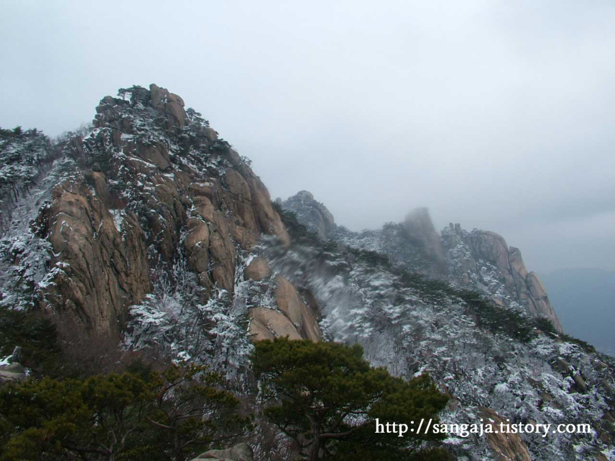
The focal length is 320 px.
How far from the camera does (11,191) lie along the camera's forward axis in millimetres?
22641

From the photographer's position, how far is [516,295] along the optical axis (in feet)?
204

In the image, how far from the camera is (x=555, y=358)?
23656 mm

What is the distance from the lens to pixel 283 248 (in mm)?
30188

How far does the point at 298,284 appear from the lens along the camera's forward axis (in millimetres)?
27797

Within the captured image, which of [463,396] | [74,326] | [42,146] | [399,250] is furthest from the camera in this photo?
[399,250]

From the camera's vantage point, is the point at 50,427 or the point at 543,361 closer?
the point at 50,427

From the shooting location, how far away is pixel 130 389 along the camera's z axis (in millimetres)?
7184

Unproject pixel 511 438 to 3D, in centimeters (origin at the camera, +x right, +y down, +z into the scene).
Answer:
(1130, 1150, 1783)

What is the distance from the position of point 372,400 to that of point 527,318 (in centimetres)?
2625

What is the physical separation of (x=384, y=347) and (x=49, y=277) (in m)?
21.8

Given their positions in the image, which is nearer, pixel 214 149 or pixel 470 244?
pixel 214 149

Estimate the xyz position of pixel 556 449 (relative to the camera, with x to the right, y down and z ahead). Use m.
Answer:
(14.53, 12.81, 18.83)

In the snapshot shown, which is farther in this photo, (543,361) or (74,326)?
(543,361)

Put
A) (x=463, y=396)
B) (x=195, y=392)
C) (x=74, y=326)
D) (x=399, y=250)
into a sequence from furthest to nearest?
(x=399, y=250) > (x=463, y=396) > (x=74, y=326) > (x=195, y=392)

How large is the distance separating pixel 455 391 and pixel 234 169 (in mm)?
25632

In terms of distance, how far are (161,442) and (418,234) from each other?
208 feet

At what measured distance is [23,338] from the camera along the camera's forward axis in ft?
43.0

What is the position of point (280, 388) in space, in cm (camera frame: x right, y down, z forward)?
(-79, 457, 933)

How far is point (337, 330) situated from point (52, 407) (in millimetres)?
21703

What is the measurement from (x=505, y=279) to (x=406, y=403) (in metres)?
67.0

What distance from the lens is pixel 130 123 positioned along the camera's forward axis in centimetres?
2909

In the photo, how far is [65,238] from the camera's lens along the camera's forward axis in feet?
58.1
